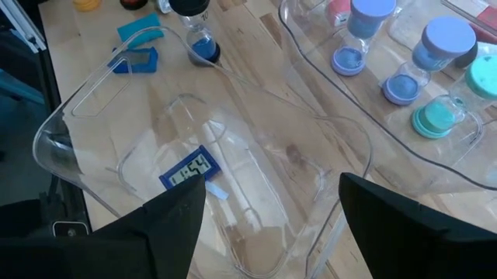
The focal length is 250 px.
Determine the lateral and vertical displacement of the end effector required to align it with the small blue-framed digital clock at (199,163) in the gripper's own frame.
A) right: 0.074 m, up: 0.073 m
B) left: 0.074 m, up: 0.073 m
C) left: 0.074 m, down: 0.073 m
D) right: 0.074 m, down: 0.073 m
C
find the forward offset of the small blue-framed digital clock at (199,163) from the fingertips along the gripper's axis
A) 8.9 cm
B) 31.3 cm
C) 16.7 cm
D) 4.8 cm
C
